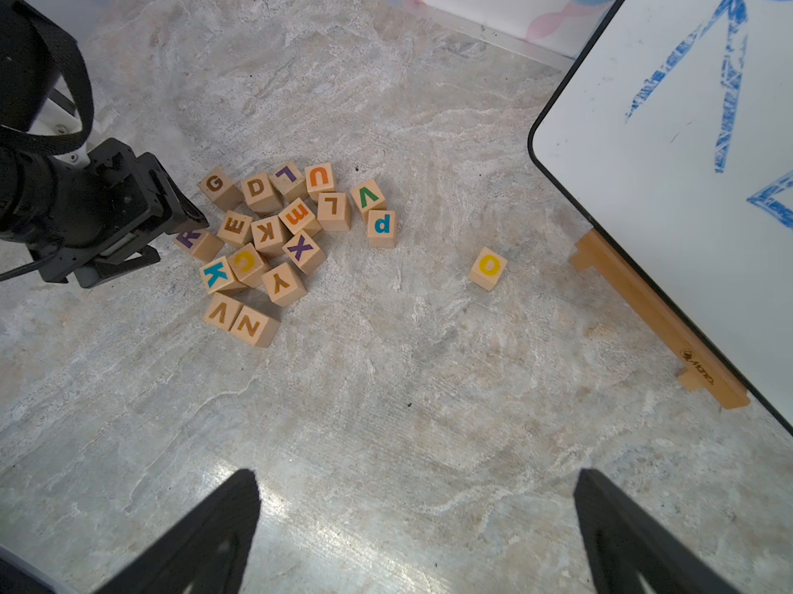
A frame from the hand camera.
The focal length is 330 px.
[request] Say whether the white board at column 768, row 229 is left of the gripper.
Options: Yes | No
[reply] No
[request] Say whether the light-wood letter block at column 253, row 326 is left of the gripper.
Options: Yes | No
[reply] Yes
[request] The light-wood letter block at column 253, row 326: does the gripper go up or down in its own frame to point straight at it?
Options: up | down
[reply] down
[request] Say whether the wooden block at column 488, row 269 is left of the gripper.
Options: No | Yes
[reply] No
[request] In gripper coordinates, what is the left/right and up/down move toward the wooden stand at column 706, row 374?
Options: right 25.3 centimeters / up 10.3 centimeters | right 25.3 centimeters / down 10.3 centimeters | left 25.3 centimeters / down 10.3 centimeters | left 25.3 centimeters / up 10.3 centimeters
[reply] right 25.3 centimeters / down 10.3 centimeters
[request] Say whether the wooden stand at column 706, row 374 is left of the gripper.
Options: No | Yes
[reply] No
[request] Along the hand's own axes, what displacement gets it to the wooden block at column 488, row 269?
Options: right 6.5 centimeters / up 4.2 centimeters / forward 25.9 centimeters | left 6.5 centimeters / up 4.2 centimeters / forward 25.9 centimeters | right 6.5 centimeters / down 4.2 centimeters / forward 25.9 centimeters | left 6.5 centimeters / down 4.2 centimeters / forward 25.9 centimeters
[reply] right 6.5 centimeters / down 4.2 centimeters / forward 25.9 centimeters
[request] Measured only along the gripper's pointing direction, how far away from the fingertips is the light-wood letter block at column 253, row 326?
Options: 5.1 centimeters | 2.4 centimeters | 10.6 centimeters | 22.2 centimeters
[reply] 22.2 centimeters
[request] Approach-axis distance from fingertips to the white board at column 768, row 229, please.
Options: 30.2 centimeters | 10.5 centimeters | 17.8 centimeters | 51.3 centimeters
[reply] 17.8 centimeters
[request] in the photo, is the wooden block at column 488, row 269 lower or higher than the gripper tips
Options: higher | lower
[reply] higher
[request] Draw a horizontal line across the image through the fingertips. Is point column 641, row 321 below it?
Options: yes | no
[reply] no
